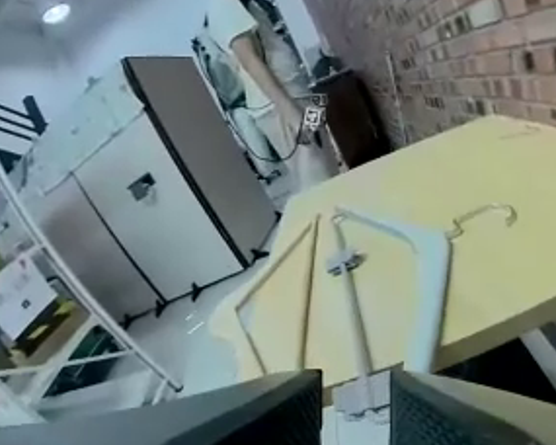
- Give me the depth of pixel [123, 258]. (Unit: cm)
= 256.2
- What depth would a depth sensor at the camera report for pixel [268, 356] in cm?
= 30.7
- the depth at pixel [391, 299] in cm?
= 27.8
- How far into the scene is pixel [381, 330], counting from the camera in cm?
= 25.0
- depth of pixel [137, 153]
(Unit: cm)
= 211.5
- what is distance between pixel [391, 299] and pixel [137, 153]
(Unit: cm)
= 223.9
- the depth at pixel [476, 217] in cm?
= 31.2
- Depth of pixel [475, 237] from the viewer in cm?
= 28.6
